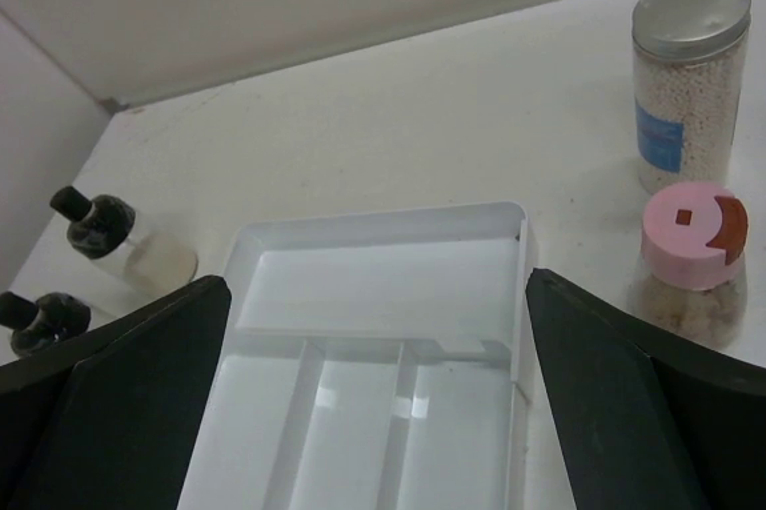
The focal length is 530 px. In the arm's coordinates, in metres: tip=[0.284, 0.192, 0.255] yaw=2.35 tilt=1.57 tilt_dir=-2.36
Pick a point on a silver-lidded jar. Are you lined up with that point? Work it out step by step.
Silver-lidded jar: at (686, 79)
Where the gripper would land, going straight down: (541, 475)
Offset right in the picture: about 0.137 m
Offset up in the picture: about 0.161 m
Picture right, in the arm's axes = (cos(yaw), sin(yaw)) = (cos(2.35), sin(2.35)) = (-0.703, 0.711)
Picture up, in the arm's axes = (-sin(yaw), cos(yaw)) = (-0.711, -0.703)
Move = offset right * picture right + offset up * picture up = 0.137 * (-0.703, 0.711) + 0.161 * (-0.711, -0.703) = (-0.211, -0.016) m
New position = tip + move = (0.284, 0.192) + (-0.211, -0.016) = (0.073, 0.176) m
Distance to move = sqrt((-0.211)^2 + (-0.016)^2) = 0.212 m
Lined up (within 0.02 m)? 0.212 >= 0.02, so no
